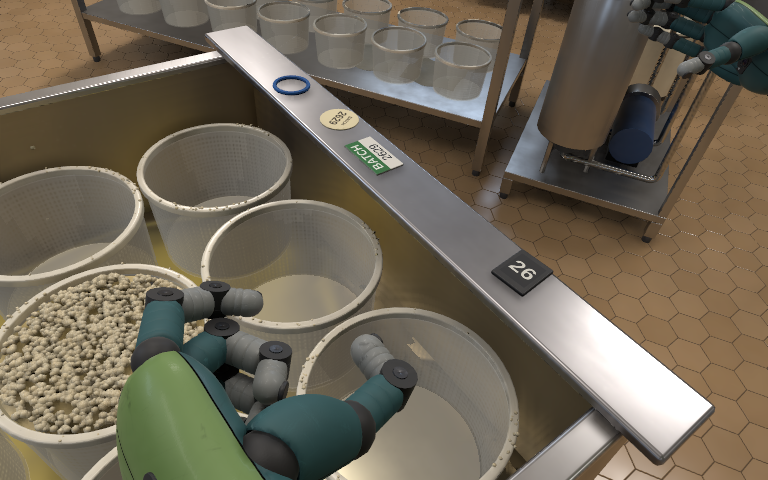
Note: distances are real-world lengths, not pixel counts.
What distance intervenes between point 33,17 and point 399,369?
3639 millimetres

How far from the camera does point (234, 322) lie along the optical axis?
0.25 m

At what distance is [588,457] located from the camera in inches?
15.65

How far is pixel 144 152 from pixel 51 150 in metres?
0.13

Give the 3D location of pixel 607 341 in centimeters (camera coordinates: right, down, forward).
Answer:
(19.7, 8.9, 46.0)

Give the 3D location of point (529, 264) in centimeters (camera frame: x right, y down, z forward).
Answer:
(14.3, 2.4, 51.5)

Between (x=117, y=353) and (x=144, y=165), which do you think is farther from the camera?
(x=144, y=165)

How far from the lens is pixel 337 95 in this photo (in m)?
2.55

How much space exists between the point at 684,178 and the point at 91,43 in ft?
8.77

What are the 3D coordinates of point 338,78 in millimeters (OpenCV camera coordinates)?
(-187, -665, 2154)

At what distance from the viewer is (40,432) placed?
480 millimetres

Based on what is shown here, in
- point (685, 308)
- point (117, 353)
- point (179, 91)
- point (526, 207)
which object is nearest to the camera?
point (117, 353)

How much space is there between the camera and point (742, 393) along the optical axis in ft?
4.87

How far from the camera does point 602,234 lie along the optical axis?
193.7 centimetres

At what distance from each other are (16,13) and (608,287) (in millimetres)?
3437

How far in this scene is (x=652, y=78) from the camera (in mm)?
2292

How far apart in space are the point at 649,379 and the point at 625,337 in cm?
4.2

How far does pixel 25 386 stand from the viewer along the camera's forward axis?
51.7 centimetres

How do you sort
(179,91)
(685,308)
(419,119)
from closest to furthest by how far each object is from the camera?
1. (179,91)
2. (685,308)
3. (419,119)

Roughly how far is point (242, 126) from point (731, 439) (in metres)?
1.45

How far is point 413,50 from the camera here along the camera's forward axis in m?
2.04

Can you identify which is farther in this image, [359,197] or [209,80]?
[209,80]

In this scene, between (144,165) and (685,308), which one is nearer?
(144,165)
